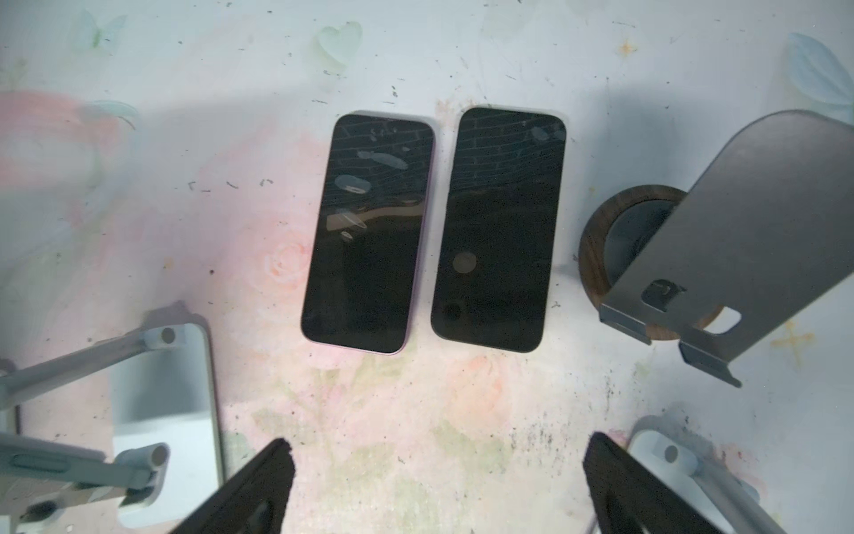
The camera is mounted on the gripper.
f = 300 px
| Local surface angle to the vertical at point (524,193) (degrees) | 87 degrees |
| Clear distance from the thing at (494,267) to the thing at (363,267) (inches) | 0.5 in |
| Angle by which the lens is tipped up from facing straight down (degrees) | 10 degrees |
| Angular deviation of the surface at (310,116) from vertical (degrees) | 90 degrees |
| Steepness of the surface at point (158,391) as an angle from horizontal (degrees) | 5 degrees |
